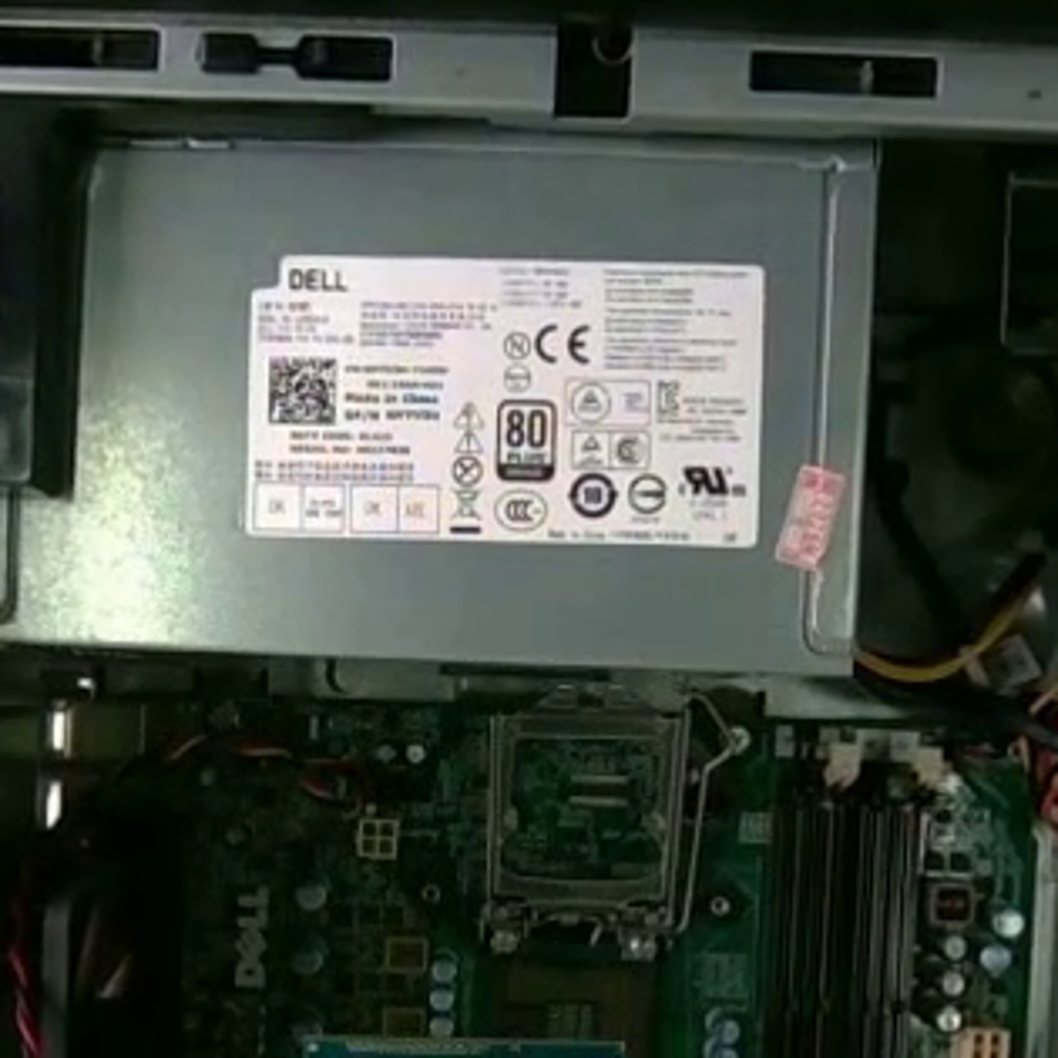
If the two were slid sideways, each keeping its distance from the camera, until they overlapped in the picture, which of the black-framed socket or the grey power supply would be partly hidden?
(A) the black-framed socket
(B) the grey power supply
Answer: A
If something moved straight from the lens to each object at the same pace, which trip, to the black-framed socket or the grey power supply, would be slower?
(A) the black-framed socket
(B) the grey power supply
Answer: A
